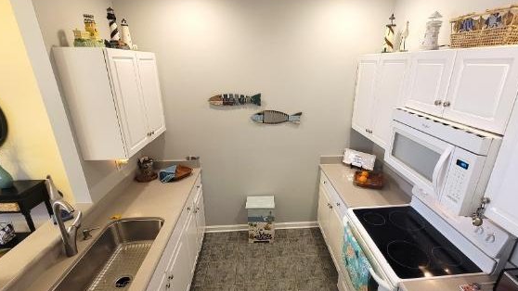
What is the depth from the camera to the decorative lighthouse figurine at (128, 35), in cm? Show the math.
Edge pixels: (122, 18), (135, 50)
True size across the line of sight ≈ 27.8 cm
Size in pixels = √((135 − 122)² + (50 − 18)²) = 35 px
Focal length ≈ 250 px
Depth = focal length × true size ÷ size in pixels = 250 × 27.8 ÷ 35 = 198.6 cm
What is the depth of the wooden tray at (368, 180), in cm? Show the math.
Edge pixels: (353, 177), (384, 181)
True size across the line of sight ≈ 28.4 cm
Size in pixels = √((384 − 353)² + (181 − 177)²) = 31 px
Depth = focal length × true size ÷ size in pixels = 250 × 28.4 ÷ 31 = 229.0 cm
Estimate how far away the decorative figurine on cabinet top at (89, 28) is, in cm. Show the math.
Edge pixels: (88, 14), (88, 46)
True size across the line of sight ≈ 20.0 cm
Size in pixels = 46 − 14 = 32 px
Depth = focal length × true size ÷ size in pixels = 250 × 20.0 ÷ 32 = 156.2 cm
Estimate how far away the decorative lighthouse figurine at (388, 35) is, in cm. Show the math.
Edge pixels: (392, 13), (388, 52)
True size across the line of sight ≈ 35.8 cm
Size in pixels = √((392 − 388)² + (52 − 13)²) = 39 px
Depth = focal length × true size ÷ size in pixels = 250 × 35.8 ÷ 39 = 229.5 cm
